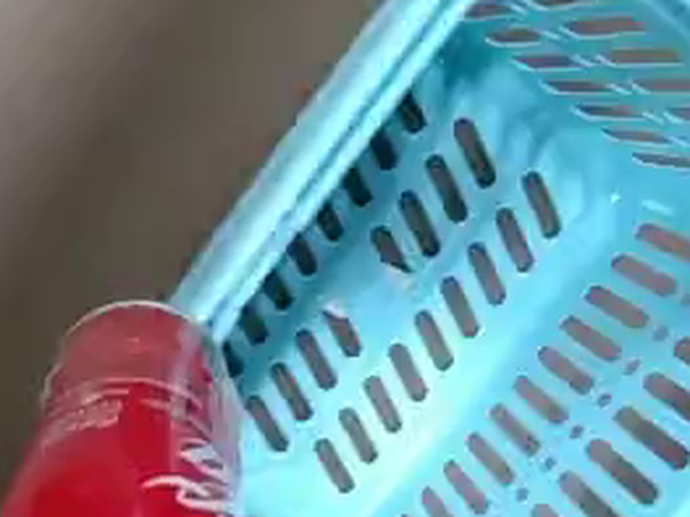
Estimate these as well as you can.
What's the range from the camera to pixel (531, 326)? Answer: Depth: 55.5 centimetres.
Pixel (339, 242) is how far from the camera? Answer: I'd say 53.4 centimetres.
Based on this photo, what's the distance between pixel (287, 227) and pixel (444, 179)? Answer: 20.8 centimetres or so.
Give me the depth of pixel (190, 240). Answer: It's roughly 51.4 centimetres from the lens.
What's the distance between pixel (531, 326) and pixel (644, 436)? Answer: I get 10.4 centimetres.
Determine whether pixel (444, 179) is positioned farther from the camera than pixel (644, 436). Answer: Yes
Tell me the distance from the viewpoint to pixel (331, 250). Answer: The depth is 53.4 centimetres.
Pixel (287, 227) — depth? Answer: 34.2 centimetres from the camera.
